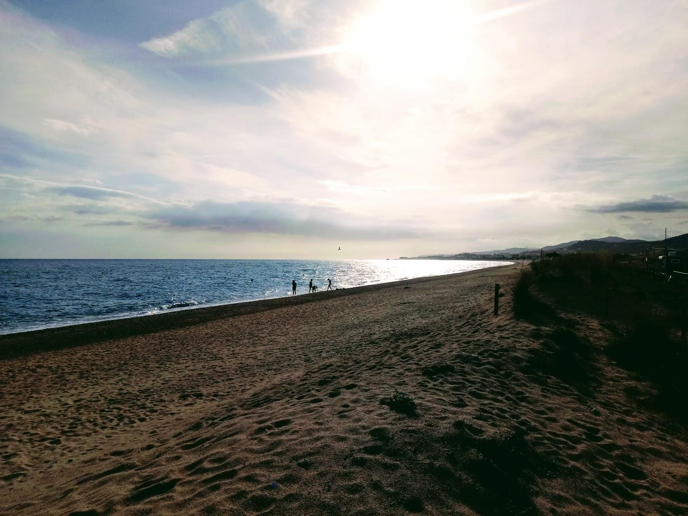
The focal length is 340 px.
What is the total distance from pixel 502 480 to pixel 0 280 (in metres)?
91.9

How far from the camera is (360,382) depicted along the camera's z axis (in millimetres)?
7379

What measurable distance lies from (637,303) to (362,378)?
45.0 feet

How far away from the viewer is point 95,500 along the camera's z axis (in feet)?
13.7

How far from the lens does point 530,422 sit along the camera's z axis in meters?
5.37

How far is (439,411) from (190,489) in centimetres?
350

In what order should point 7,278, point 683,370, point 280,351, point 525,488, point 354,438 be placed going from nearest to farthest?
1. point 525,488
2. point 354,438
3. point 683,370
4. point 280,351
5. point 7,278

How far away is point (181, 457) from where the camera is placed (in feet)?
16.6

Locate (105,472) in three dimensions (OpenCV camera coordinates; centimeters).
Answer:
(-364, 327, 520)

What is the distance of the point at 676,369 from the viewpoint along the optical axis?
25.2ft

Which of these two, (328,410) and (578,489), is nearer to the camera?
(578,489)

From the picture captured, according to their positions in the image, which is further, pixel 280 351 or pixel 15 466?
pixel 280 351

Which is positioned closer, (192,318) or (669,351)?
(669,351)

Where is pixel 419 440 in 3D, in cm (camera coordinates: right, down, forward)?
(96, 232, 436)

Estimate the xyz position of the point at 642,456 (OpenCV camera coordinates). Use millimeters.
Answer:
(4380, 2909, 5016)

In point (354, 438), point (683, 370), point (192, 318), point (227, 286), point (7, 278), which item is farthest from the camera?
point (7, 278)

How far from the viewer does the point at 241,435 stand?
5.23 m

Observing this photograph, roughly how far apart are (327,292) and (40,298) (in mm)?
30976

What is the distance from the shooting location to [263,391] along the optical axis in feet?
26.8

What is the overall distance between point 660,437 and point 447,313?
10.1 metres

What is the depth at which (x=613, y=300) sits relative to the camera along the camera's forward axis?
48.1ft

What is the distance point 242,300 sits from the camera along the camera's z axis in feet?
115

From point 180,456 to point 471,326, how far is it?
31.7 feet
